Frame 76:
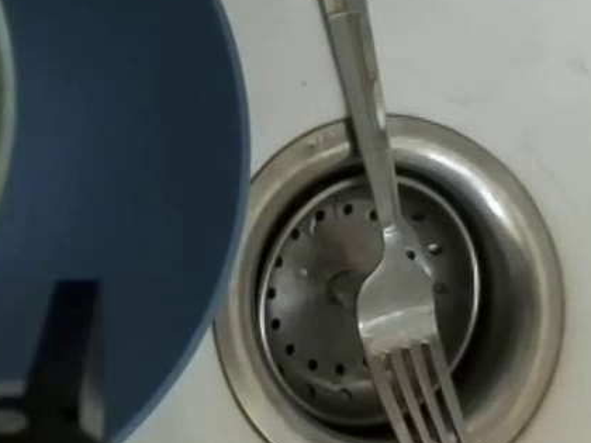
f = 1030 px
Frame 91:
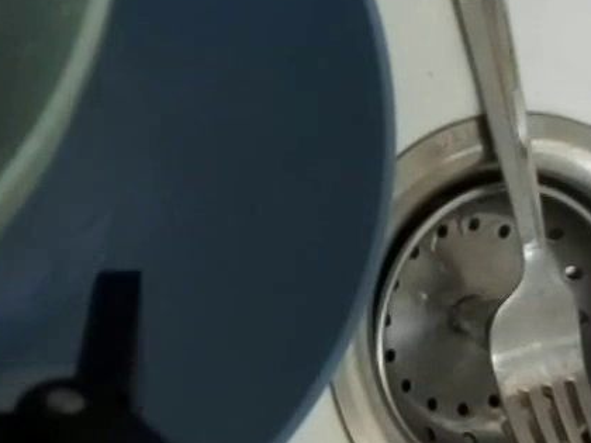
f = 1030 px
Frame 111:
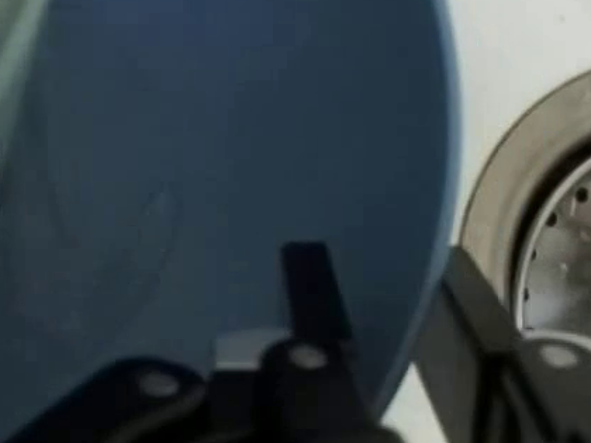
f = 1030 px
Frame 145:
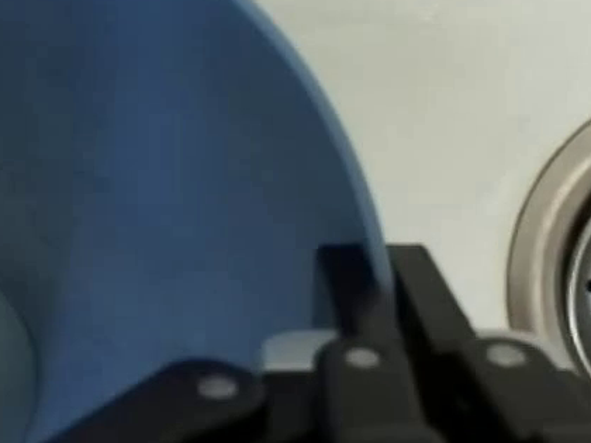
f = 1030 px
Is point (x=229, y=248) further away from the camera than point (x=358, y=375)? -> yes
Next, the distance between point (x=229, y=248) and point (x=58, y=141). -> 42 mm
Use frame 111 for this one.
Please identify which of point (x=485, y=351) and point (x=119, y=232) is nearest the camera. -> point (x=485, y=351)
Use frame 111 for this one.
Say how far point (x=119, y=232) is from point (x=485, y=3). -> 102 mm
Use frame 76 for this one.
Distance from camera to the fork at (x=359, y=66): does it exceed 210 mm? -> yes
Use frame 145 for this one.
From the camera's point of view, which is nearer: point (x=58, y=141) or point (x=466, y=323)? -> point (x=466, y=323)
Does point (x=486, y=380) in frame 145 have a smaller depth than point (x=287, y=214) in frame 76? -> yes
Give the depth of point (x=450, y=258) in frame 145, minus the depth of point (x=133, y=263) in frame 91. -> 54 mm
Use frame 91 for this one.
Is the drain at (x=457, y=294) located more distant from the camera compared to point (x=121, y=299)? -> yes
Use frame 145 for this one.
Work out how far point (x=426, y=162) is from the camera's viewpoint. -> 285 mm
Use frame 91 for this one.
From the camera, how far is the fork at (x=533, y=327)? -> 280 mm
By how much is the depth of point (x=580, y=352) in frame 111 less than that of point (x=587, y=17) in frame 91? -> 152 mm
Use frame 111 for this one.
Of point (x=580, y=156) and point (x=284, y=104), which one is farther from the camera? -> point (x=580, y=156)
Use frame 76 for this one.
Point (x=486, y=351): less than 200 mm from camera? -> no
